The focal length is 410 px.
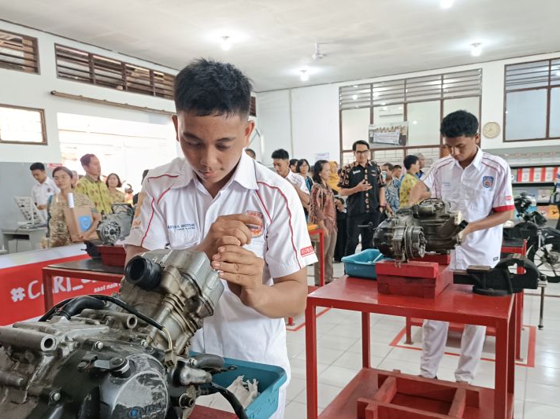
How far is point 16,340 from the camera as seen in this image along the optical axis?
58 cm

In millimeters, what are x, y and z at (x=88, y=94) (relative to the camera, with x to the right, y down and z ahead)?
(-3302, -1983, 7067)

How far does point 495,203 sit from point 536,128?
25.3 feet

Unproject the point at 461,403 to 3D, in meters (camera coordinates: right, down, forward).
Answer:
(0.85, 0.92, 1.96)

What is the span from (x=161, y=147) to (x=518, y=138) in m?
7.84

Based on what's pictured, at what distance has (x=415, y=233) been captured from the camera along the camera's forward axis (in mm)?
1931

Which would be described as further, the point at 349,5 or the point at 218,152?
the point at 349,5

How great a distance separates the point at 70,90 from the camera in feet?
22.3

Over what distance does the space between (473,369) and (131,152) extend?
8195 mm

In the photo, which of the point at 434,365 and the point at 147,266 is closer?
the point at 147,266

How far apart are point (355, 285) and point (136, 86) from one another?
7394 mm

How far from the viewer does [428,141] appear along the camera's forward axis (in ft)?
32.2

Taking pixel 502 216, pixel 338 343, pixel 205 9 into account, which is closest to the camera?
pixel 502 216

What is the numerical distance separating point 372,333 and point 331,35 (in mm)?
5410

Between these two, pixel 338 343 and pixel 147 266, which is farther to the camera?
pixel 338 343

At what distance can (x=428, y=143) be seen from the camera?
9825 mm

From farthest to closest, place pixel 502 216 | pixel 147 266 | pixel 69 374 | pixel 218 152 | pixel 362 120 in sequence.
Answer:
1. pixel 362 120
2. pixel 502 216
3. pixel 218 152
4. pixel 147 266
5. pixel 69 374

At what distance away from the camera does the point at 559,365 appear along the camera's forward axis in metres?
2.95

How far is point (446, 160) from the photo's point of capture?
2834mm

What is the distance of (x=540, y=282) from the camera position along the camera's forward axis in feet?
10.4

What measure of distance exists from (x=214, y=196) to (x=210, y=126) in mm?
266

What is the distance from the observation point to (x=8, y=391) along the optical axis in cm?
59

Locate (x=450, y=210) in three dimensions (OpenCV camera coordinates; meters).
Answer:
(0.88, 0.00, 2.15)
